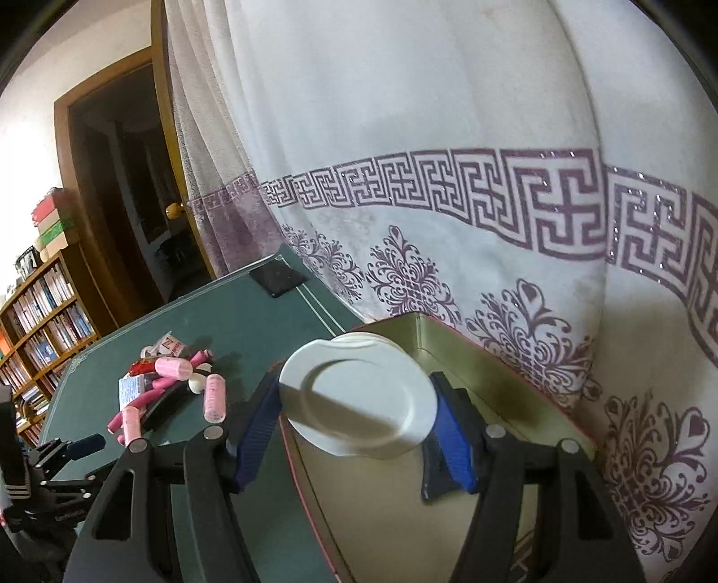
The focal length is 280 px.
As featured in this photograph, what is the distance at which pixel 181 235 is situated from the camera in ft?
8.882

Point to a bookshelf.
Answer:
(44,322)

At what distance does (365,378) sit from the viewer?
10.5cm

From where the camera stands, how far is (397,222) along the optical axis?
24.8cm

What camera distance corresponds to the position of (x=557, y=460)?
0.186ft

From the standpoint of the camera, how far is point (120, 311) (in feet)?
4.021

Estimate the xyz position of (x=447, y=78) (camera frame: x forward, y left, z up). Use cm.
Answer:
(10.7, -5.1, 12.6)

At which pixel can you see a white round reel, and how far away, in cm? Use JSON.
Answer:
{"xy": [359, 398], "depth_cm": 10.7}

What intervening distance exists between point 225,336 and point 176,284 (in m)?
3.072

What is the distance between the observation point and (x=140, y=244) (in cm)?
217.0

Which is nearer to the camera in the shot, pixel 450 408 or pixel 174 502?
pixel 450 408

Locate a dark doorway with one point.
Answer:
[120,203]

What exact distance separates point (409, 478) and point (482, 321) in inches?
5.47

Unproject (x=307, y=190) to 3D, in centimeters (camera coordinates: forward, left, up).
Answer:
(32.4, 5.9, 14.6)

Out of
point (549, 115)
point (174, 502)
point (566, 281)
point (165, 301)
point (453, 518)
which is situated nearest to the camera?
point (549, 115)

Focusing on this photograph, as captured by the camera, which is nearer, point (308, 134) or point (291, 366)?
point (291, 366)

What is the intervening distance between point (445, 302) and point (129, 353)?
624 mm

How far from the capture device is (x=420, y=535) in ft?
0.474

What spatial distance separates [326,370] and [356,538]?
0.155 meters

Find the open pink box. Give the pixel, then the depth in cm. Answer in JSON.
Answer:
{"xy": [449, 345], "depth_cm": 27.0}

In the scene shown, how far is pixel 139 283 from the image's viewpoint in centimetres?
193.7
